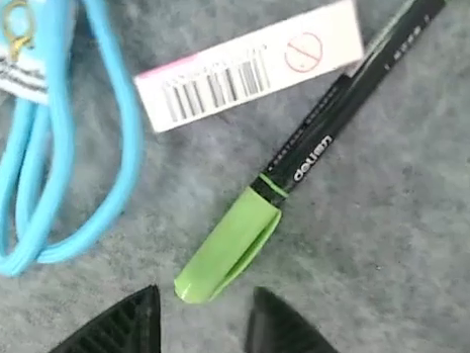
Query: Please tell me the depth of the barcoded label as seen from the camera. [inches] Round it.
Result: It's roughly 5 inches from the lens.
